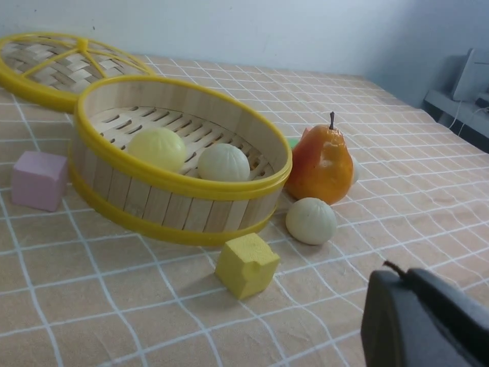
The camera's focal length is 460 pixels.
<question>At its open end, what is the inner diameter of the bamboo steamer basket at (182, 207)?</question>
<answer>8.4 in</answer>
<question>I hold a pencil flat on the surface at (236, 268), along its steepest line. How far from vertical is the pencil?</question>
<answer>2 deg</answer>
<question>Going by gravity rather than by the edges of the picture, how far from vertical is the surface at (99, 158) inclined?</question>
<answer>2 deg</answer>
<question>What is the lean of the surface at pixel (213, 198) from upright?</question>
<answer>3 deg</answer>
